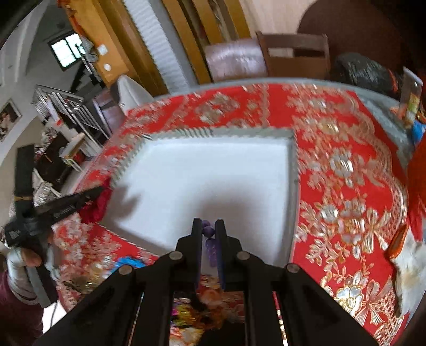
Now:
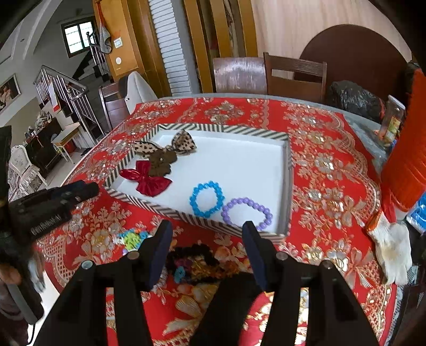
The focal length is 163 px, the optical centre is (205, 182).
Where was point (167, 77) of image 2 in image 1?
[160, 74]
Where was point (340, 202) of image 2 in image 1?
[361, 219]
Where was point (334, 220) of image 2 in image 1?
[352, 247]
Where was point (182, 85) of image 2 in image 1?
[177, 79]
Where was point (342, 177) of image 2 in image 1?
[363, 181]
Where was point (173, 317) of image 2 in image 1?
out of view
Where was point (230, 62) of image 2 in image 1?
[222, 48]
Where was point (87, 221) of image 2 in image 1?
[85, 252]
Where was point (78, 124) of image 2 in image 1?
[83, 134]
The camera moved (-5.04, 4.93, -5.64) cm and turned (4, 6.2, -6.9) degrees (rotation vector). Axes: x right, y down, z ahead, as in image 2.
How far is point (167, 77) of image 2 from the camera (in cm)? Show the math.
Match in image 1: (160, 74)
Lens distortion: too large to triangulate
Estimated depth ≈ 108.2 cm
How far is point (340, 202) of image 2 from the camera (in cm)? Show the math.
Match in image 1: (361, 219)
Lens distortion: too large to triangulate
Estimated depth ≈ 21.3 cm
